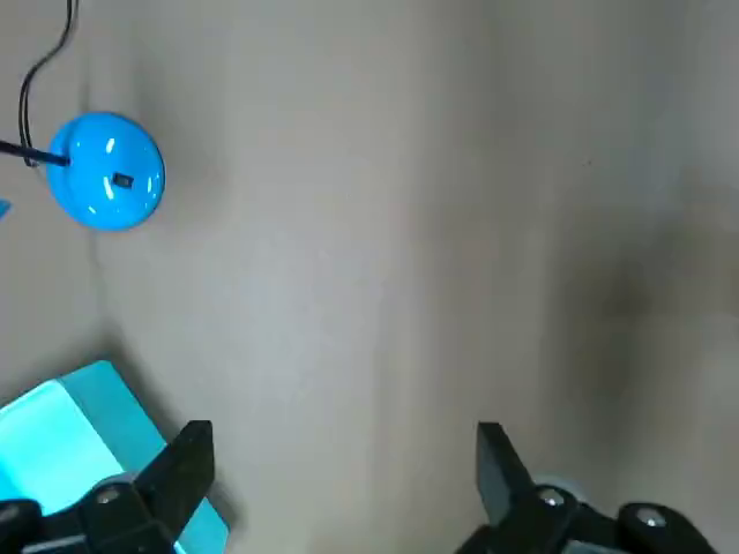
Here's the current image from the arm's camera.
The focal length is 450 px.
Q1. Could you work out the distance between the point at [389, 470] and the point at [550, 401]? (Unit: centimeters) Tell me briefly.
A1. Best guess: 24.0 centimetres.

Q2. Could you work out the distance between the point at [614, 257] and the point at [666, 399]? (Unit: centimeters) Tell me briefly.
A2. Best guess: 21.4 centimetres.

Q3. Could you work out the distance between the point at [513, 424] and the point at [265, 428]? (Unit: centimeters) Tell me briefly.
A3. Best guess: 33.9 centimetres.

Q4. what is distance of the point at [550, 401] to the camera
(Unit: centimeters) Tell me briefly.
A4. Looks like 60.4 centimetres.

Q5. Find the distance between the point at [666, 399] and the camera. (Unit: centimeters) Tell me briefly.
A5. 60.4 centimetres or so.

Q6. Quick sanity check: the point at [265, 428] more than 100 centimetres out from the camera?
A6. no

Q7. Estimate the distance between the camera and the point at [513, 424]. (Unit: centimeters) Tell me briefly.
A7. I'd say 61.0 centimetres.

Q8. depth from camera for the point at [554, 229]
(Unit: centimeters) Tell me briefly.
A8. 56.6 centimetres or so.

